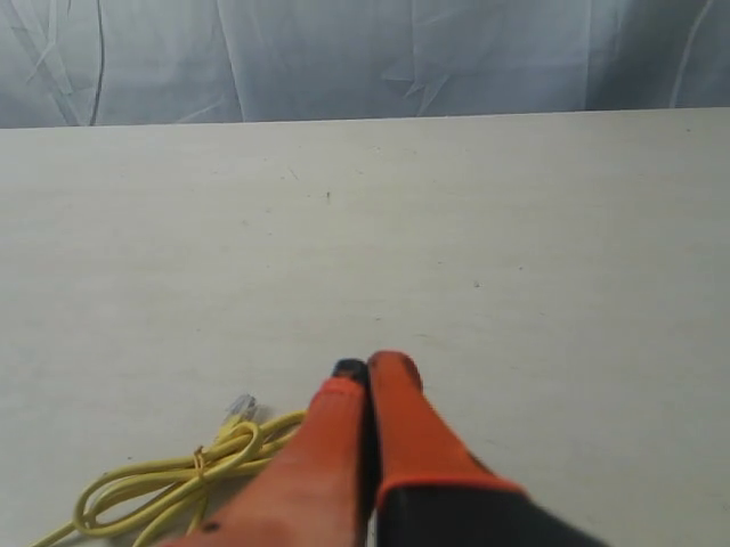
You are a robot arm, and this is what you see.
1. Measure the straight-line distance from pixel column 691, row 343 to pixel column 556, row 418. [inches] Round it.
roughly 5 inches
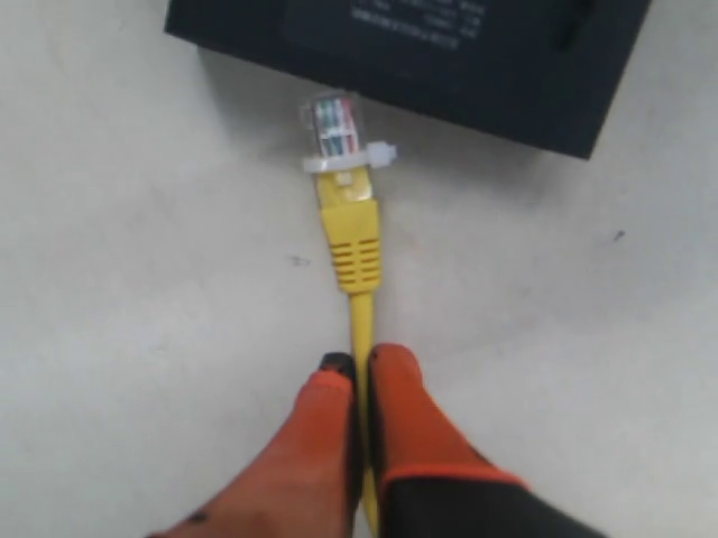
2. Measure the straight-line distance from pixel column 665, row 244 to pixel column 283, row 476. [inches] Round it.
roughly 5 inches
